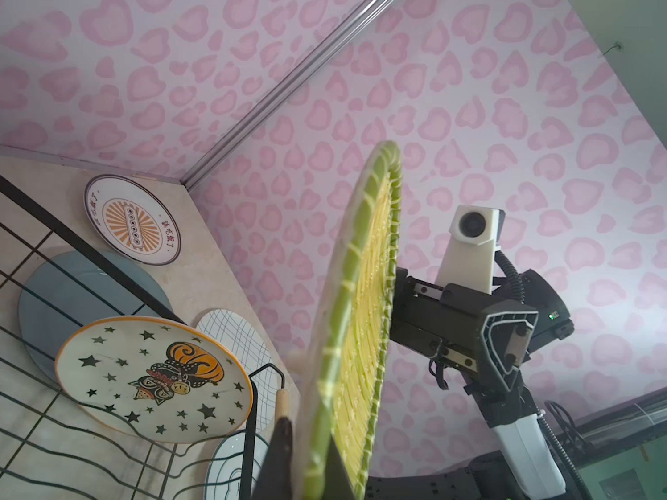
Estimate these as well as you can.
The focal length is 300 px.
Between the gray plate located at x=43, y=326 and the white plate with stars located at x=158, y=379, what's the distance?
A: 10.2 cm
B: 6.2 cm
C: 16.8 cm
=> C
